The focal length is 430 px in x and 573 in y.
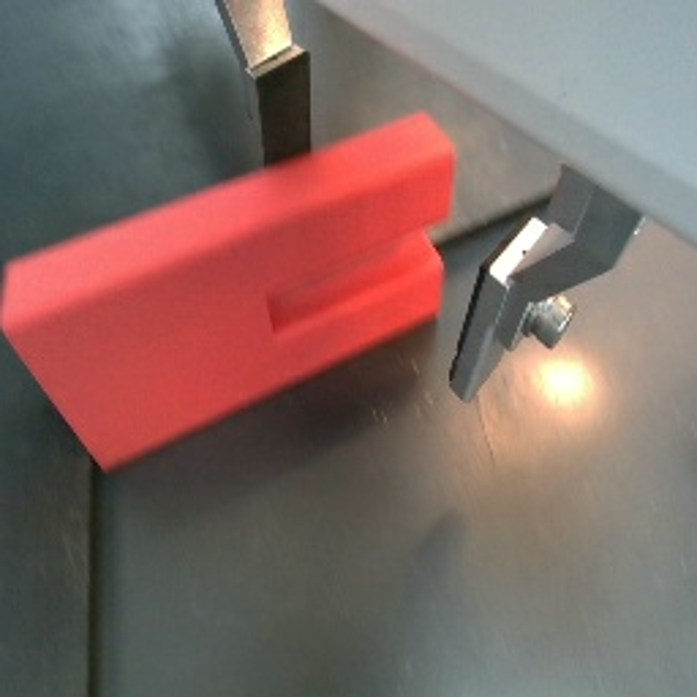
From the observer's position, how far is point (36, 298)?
4.92 inches

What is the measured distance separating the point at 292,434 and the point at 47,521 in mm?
85

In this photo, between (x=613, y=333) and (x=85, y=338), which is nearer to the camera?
(x=85, y=338)

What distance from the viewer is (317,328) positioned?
170 mm

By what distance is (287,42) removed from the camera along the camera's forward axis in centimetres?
14.7

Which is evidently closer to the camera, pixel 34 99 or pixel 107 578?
pixel 107 578

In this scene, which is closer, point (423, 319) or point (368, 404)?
point (368, 404)

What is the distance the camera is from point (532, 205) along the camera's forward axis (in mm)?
223

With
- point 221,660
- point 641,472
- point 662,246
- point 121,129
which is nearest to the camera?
point 221,660

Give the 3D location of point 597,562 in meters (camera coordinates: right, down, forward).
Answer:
(0.084, 0.052, 0.138)

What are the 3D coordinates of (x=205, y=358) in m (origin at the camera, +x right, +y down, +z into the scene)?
(-0.049, 0.002, 0.155)

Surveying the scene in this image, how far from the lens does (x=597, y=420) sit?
0.165m

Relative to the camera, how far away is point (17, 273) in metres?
0.131

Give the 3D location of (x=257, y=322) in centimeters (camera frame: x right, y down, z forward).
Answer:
(-3.0, -0.8, 15.7)

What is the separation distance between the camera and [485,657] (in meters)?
0.126

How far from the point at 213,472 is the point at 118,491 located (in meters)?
0.036

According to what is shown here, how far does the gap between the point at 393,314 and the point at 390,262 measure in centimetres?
1.7

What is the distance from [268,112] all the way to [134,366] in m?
0.080

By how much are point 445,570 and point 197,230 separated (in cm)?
11.6

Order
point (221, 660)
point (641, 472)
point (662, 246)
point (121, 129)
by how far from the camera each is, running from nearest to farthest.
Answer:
point (221, 660) → point (641, 472) → point (121, 129) → point (662, 246)

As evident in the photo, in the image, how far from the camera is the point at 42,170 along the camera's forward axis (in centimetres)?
17.1

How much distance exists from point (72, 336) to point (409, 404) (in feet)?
0.397

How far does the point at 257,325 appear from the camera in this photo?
0.157 metres
